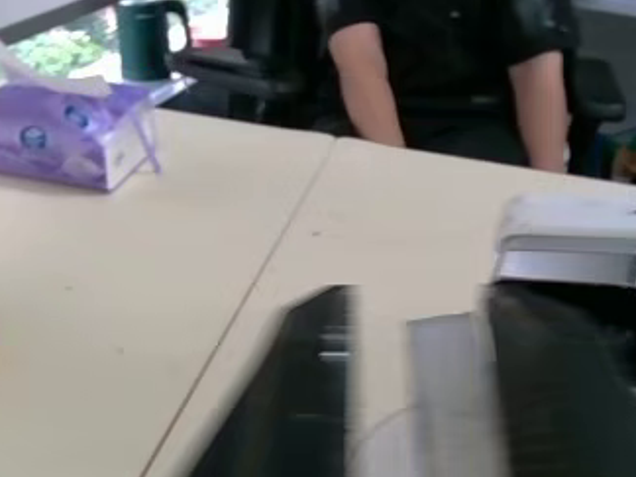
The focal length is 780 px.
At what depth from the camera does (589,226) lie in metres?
0.179

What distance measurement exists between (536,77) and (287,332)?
41.03 inches

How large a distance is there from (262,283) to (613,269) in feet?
1.289

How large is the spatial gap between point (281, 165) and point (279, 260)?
0.160m

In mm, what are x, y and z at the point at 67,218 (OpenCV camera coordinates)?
(-195, -15, 612)

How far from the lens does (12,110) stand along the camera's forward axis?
0.638m

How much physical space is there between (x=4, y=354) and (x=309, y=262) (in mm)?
219

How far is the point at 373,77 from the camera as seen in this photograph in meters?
1.089

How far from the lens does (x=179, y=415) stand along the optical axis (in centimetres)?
43.7

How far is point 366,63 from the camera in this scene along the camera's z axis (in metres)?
1.086

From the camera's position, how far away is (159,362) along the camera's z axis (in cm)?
47.2

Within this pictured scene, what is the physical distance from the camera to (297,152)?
0.743 meters

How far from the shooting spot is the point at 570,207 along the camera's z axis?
0.622 ft

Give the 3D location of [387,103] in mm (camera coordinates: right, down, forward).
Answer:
(99, -191, 1098)

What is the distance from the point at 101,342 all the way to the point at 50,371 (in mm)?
37

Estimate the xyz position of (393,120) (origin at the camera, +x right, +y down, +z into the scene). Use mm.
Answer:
(108, -167, 1103)

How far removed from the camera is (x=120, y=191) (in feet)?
2.148

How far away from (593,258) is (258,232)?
0.449 meters
